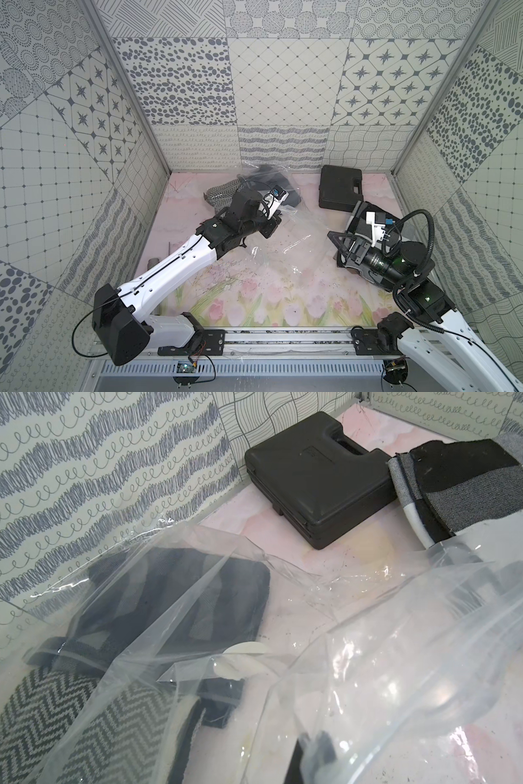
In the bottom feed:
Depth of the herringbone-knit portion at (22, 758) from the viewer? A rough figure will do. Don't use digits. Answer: Thirty-six centimetres
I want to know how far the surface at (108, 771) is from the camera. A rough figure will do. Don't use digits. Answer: Thirty-three centimetres
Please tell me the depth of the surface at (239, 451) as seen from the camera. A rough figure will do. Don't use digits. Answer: Fifty-seven centimetres
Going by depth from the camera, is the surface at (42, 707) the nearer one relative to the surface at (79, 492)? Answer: Yes
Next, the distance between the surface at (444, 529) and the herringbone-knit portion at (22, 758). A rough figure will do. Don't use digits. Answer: Fifty-seven centimetres
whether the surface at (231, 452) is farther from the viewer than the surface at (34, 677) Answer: Yes
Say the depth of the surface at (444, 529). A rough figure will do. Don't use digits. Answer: Thirty-six centimetres
